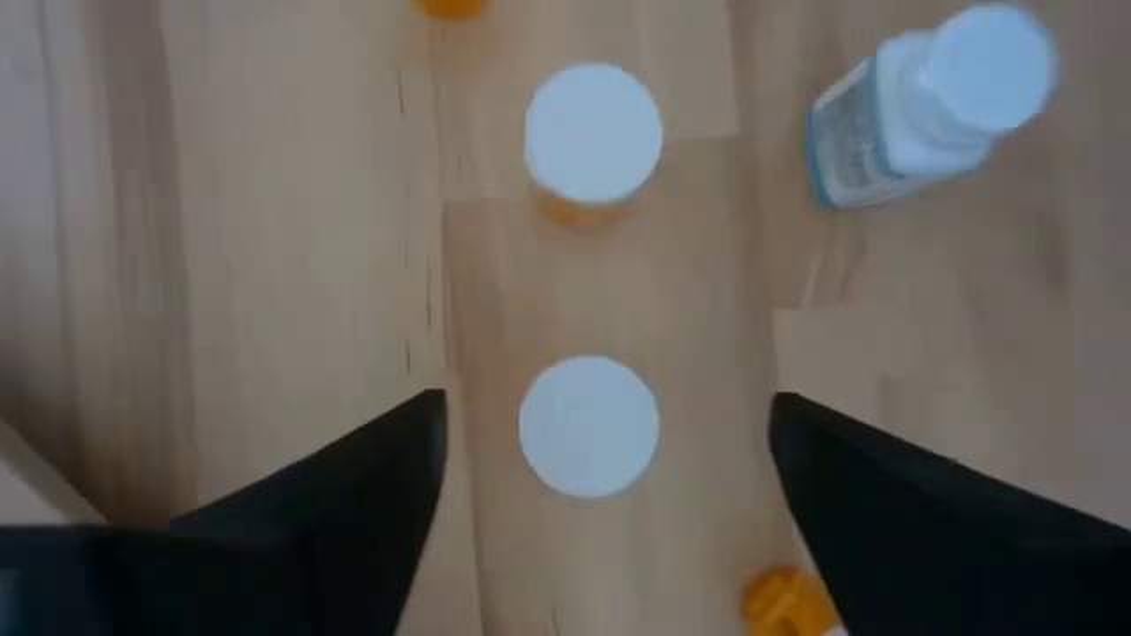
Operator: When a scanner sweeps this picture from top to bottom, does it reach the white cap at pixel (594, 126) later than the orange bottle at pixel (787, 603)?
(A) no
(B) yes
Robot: A
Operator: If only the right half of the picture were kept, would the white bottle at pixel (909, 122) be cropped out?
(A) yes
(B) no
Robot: B
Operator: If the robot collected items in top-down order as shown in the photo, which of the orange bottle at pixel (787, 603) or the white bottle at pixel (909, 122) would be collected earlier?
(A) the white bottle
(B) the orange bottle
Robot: A
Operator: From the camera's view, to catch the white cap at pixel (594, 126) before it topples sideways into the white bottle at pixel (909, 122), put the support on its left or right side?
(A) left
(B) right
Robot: B
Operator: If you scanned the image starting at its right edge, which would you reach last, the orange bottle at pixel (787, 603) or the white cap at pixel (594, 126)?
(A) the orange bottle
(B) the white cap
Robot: B
